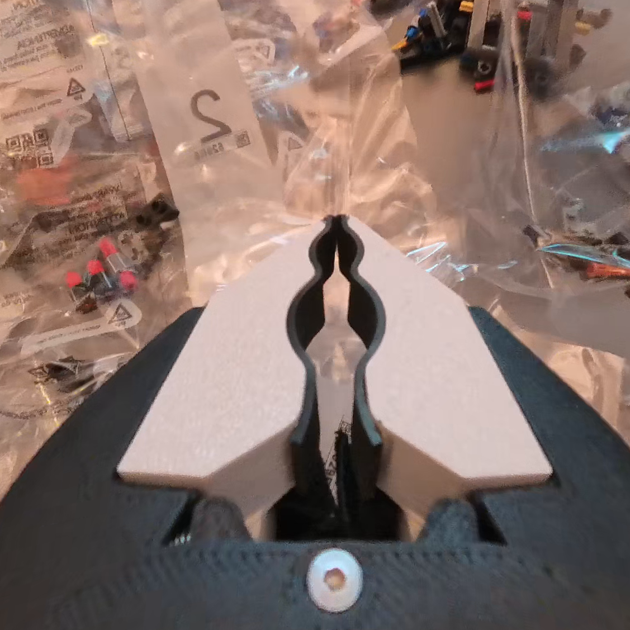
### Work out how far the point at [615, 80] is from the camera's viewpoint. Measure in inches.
9.2

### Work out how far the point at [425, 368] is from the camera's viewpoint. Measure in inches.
3.2

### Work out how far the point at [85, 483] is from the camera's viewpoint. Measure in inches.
2.7

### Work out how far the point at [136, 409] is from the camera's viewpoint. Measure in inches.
3.0

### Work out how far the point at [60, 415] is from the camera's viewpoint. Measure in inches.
7.0

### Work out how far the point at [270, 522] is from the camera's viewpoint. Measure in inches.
6.3

